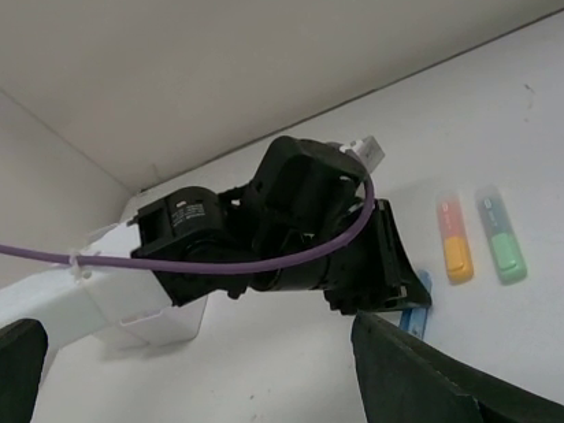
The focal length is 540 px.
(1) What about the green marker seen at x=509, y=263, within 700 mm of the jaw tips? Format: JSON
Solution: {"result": true}
